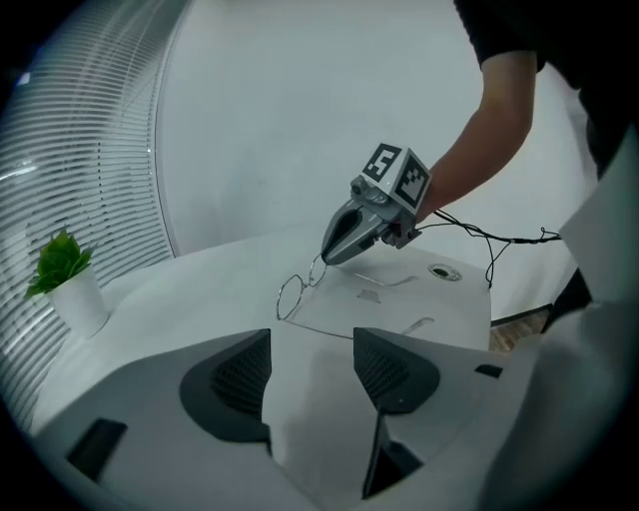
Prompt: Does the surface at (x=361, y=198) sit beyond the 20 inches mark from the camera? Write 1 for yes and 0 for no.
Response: 0

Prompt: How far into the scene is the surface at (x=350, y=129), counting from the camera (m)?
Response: 0.495

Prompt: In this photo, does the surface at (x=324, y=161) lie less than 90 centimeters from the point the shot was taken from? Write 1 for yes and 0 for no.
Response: 1

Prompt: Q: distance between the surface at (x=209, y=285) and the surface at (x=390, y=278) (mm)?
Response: 333

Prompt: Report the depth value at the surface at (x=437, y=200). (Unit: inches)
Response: 8.0

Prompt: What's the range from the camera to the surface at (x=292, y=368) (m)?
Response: 0.119

